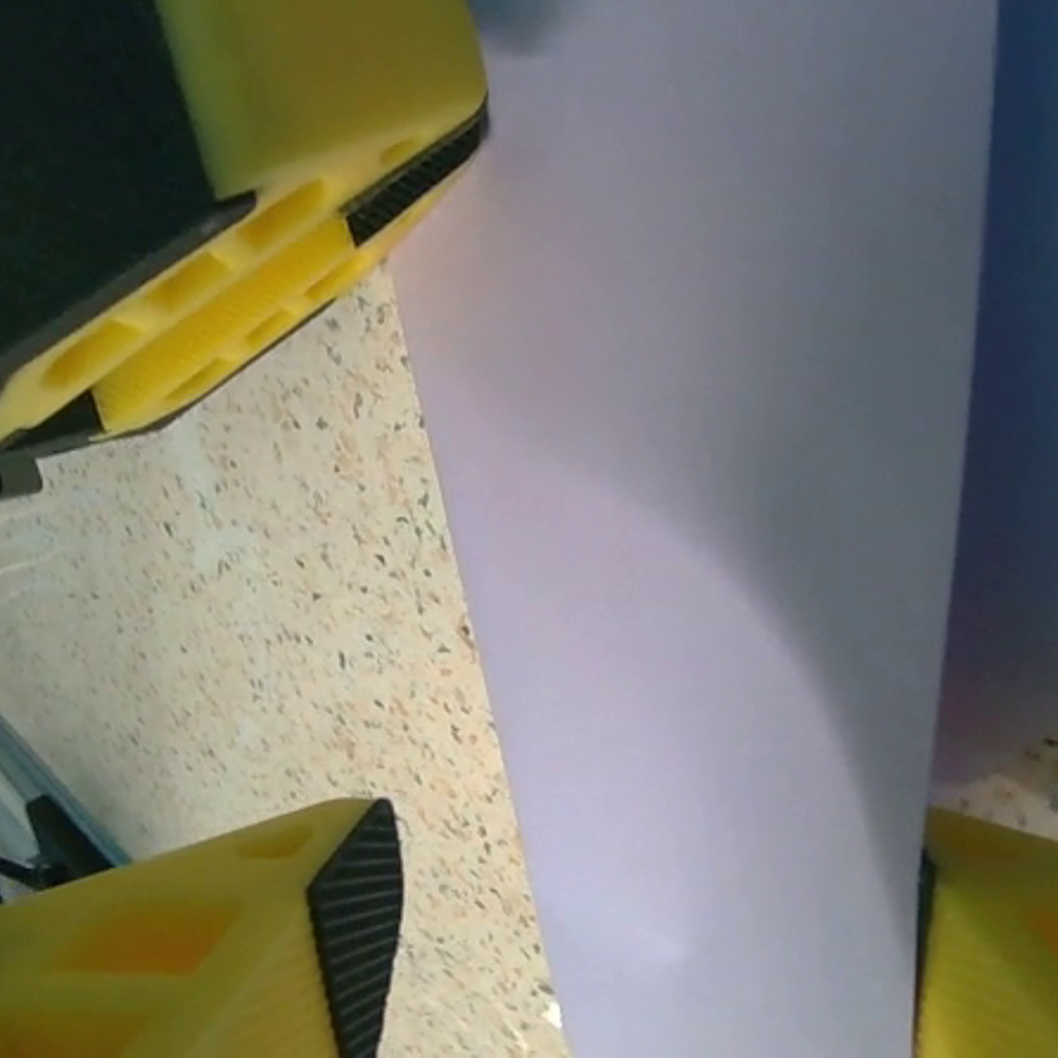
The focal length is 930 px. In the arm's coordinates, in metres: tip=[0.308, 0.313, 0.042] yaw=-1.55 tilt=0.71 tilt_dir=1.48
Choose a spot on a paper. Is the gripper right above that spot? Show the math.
Paper: at (689, 304)
Spot straight below the gripper: (780, 704)
Offset right in the image ≈ -0.014 m
Offset up in the image ≈ 0.047 m
Image right, in the arm's axes = (cos(yaw), sin(yaw)) = (cos(-1.55), sin(-1.55)) = (0.021, -1.000)
Image up, in the arm's axes = (-sin(yaw), cos(yaw)) = (1.000, 0.021)
Move = offset right * image right + offset up * image up = -0.014 * (0.021, -1.000) + 0.047 * (1.000, 0.021) = (0.047, 0.015) m
Goal = tip + move = (0.308, 0.313) + (0.047, 0.015) = (0.355, 0.328) m
Distance to move = sqrt(0.047^2 + 0.015^2) = 0.049 m
Lined up (within 0.02 m)? 0.049 >= 0.02, so no
